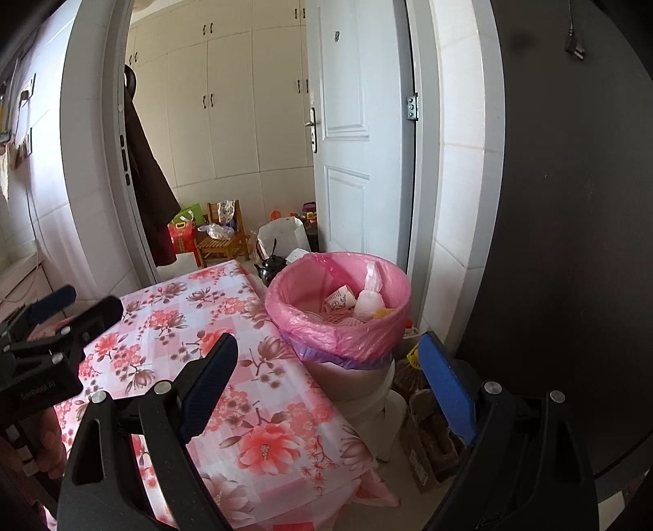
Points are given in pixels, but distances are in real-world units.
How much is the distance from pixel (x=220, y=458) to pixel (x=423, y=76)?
0.908 m.

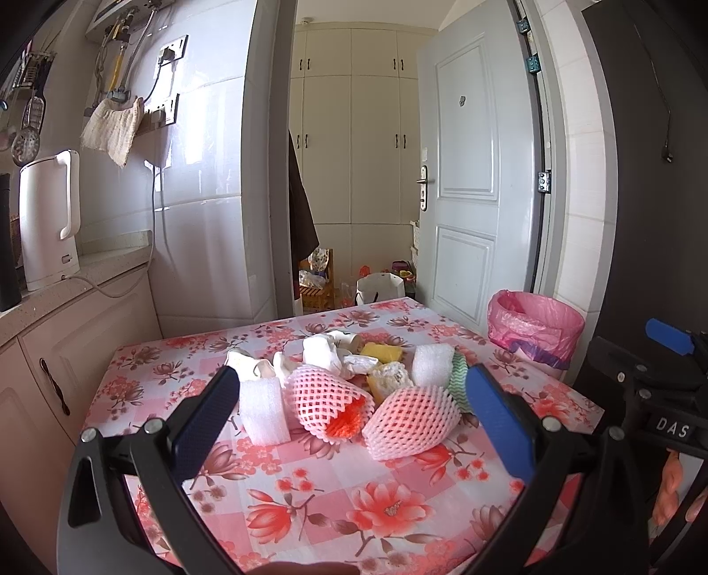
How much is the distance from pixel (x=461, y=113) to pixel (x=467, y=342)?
1.249 m.

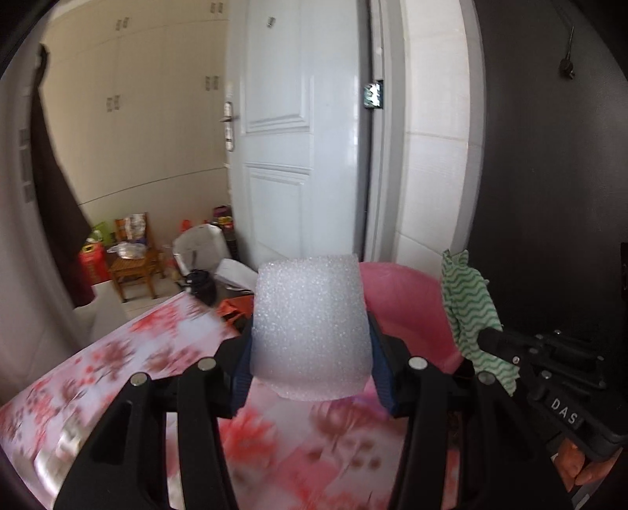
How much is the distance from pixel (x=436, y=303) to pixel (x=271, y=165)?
0.907 m.

